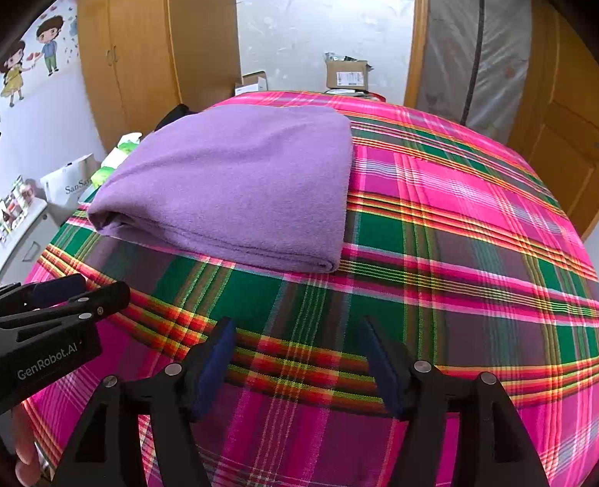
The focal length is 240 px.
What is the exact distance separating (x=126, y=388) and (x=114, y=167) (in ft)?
2.027

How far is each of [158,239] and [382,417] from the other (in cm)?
20.1

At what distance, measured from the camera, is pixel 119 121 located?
91.3 cm

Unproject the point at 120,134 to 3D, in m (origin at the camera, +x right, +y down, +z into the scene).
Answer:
(-1.032, -0.656, 0.979)

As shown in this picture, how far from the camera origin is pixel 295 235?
0.137 m

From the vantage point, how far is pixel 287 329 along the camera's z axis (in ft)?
0.412

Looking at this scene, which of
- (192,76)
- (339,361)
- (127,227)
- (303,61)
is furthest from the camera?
(303,61)

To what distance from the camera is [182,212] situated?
0.463ft

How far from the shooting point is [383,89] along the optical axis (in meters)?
1.039

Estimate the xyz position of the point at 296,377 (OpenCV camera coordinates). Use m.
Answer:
(-0.002, 0.068, 0.107)

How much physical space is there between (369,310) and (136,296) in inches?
6.20

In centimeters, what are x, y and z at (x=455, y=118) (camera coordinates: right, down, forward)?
(105.1, -87.2, 118.6)

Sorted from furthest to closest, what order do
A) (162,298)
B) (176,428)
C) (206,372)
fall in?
(162,298) > (206,372) > (176,428)

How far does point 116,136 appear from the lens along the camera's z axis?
100.0cm

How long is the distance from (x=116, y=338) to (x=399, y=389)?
164mm

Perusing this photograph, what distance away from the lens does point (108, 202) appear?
140 mm

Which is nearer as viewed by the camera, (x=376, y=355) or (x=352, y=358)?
(x=376, y=355)

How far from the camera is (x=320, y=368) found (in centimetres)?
11.0

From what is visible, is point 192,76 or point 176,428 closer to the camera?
point 176,428

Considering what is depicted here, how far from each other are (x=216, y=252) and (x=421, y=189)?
20.5cm

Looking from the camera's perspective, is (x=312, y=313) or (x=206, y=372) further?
(x=312, y=313)

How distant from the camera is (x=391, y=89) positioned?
1.024 m

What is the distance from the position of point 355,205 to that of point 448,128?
1.382 ft
